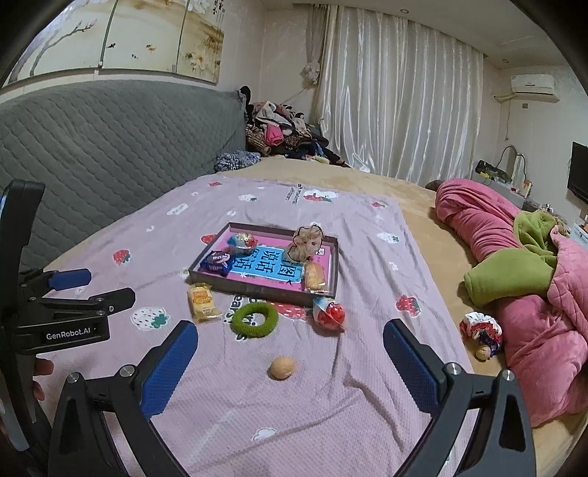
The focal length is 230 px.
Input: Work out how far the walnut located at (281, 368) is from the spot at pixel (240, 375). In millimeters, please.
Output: Around 61 millimeters
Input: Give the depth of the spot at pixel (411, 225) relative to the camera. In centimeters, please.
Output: Around 79.7 centimeters
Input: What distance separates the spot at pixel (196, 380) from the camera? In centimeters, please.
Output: Around 26.0 centimeters
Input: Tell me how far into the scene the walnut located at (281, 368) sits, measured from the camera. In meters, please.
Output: Around 0.277 meters
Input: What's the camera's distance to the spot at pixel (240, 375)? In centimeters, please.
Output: Around 28.1 centimeters
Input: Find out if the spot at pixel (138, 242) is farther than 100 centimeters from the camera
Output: No
